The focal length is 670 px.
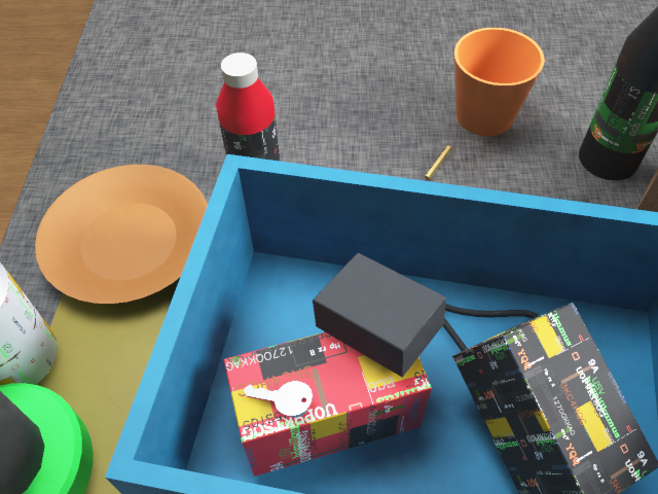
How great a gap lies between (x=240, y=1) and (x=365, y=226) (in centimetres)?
44.2

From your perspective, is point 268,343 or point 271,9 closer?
point 268,343

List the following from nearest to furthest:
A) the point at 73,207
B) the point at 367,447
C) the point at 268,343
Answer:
the point at 367,447, the point at 268,343, the point at 73,207

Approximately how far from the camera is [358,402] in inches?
17.95

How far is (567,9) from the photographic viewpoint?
0.832 meters

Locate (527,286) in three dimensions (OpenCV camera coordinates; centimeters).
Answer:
(17.4, 3.5, 58.4)

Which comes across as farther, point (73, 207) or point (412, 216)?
point (73, 207)

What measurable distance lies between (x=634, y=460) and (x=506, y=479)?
0.331ft

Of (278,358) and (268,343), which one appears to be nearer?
(278,358)

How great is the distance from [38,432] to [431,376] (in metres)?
0.305

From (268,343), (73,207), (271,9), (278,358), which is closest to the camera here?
(278,358)

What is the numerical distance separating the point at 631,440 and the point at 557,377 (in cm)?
6.4

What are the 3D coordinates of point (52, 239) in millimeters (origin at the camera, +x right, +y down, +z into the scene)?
(-256, -7, 619)

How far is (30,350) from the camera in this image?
0.522 m

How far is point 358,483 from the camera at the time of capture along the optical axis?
500 mm

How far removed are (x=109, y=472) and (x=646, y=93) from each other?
520 millimetres

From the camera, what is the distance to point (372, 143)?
2.315 feet

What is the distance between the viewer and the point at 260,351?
1.572ft

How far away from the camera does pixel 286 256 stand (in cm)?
61.9

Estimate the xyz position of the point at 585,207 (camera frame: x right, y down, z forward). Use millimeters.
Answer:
(192, -30, 499)

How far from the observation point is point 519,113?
72.8 centimetres

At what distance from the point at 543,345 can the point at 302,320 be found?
0.216 m

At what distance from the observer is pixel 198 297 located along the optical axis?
18.77 inches
